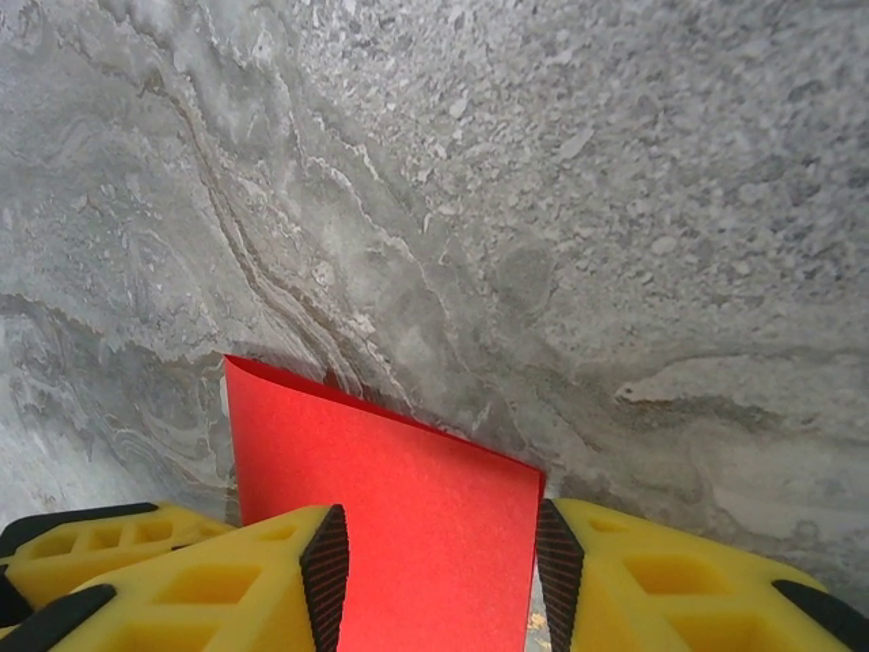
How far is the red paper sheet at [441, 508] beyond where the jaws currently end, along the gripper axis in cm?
1.5

